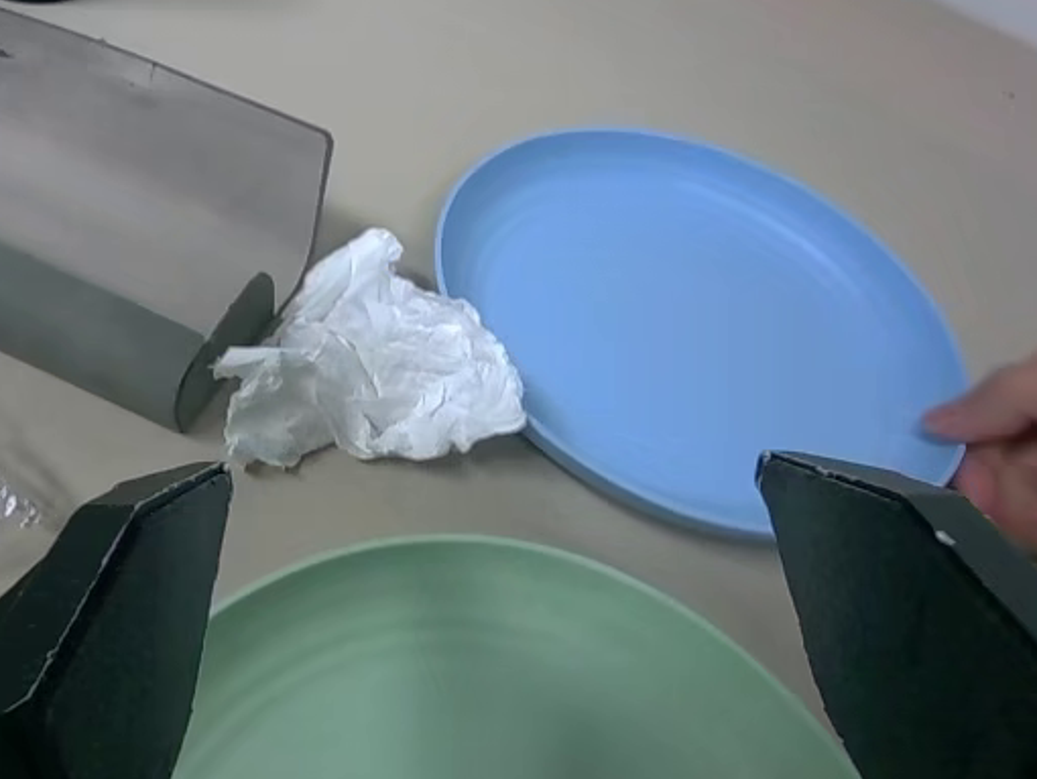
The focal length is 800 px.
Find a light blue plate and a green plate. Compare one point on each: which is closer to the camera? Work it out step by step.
Light blue plate: pixel (694, 318), depth ~ 29.2 cm
Green plate: pixel (482, 696), depth ~ 19.7 cm
Depths: 19.7 < 29.2
Answer: green plate
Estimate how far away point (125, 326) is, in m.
0.21
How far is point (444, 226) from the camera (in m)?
0.27
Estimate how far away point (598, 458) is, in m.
0.24
